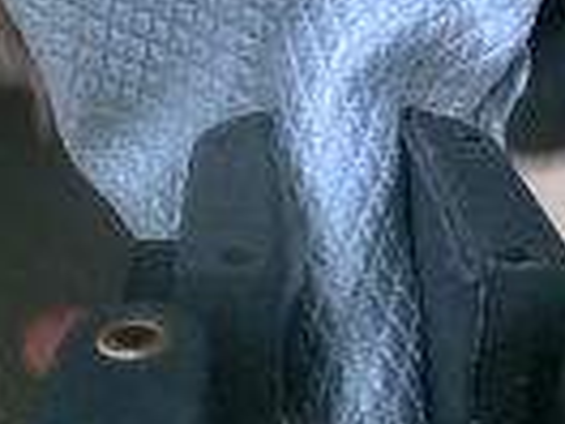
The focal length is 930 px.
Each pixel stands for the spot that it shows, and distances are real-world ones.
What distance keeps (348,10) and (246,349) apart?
0.037 metres

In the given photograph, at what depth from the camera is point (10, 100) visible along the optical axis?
0.144m

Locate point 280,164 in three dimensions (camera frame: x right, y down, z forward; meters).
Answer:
(0.000, -0.005, 0.091)

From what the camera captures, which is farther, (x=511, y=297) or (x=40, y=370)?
(x=40, y=370)

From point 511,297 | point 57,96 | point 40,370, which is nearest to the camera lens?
point 511,297

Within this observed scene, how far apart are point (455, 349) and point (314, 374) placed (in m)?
0.014

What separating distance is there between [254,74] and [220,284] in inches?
1.24

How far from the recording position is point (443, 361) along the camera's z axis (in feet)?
0.271

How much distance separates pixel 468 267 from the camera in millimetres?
75

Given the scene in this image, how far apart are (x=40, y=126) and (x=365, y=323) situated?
8.2 centimetres

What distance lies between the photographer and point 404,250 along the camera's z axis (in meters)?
0.090

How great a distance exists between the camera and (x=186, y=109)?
99 millimetres

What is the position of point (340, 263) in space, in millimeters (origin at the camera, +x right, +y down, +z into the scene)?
(5, 5, 87)

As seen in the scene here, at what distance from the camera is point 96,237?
173 millimetres

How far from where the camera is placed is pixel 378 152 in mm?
92

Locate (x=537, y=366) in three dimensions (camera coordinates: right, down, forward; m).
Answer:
(0.020, 0.012, 0.075)

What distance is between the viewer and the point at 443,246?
0.266 ft

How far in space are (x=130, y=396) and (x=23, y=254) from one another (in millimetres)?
116

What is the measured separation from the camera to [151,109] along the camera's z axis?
0.327ft

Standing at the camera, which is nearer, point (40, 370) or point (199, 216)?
point (199, 216)

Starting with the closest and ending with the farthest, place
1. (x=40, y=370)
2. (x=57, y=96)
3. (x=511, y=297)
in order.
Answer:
(x=511, y=297) < (x=57, y=96) < (x=40, y=370)

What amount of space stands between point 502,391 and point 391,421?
1.3 centimetres
